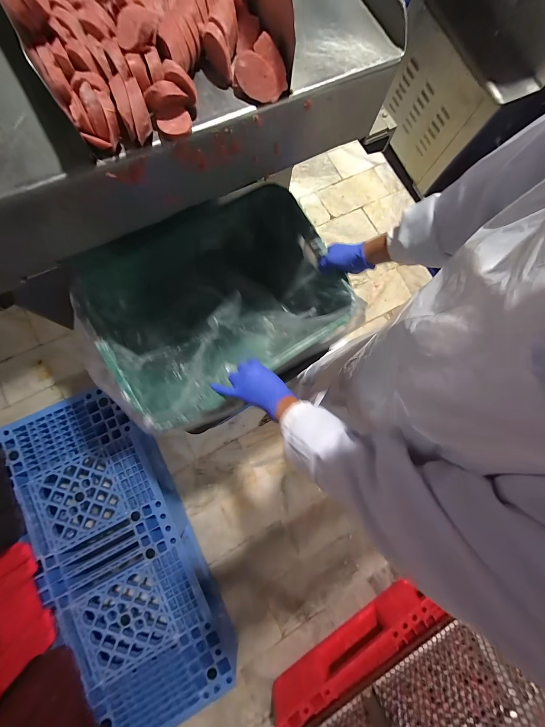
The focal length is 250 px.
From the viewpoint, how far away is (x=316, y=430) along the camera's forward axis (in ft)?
1.208

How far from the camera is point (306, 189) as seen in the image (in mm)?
1418

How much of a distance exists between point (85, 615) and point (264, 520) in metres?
0.671

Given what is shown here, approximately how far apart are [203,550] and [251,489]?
298 millimetres

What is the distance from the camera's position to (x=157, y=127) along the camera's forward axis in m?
0.293

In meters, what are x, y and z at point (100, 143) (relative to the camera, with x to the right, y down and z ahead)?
(-0.187, -0.240, 0.278)

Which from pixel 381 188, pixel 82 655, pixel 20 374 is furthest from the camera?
pixel 381 188

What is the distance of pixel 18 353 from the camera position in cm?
114.7

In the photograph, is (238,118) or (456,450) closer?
(456,450)

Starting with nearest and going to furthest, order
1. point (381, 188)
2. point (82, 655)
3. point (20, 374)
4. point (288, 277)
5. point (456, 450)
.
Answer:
1. point (456, 450)
2. point (288, 277)
3. point (82, 655)
4. point (20, 374)
5. point (381, 188)

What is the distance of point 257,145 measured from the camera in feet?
1.179

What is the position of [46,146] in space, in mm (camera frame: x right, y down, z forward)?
(-251, -241, 282)

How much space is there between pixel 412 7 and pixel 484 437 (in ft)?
6.016

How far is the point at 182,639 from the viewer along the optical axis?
2.839 ft

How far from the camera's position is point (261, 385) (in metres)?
0.476

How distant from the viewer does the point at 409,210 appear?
41.9 centimetres

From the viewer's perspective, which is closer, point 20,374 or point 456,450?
point 456,450

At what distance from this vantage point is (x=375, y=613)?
103.6cm

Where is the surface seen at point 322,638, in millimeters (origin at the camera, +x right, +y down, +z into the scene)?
(204, 1111, 1027)

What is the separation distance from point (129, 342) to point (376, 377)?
552mm

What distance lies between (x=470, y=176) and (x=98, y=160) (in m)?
0.448

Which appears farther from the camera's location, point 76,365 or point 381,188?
point 381,188

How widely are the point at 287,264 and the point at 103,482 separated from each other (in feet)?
3.414
